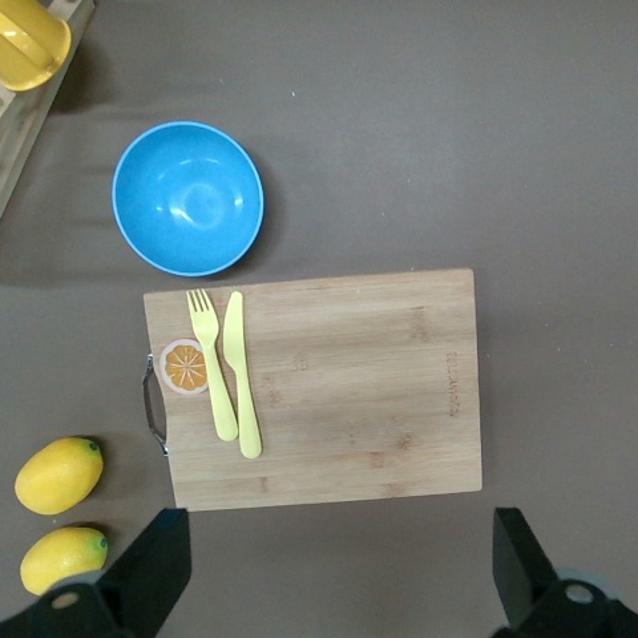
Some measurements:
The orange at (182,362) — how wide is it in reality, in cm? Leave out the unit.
4.6
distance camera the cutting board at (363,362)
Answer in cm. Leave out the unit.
52.4
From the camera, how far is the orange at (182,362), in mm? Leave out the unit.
520
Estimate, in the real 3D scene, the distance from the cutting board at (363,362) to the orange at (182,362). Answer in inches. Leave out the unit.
7.2
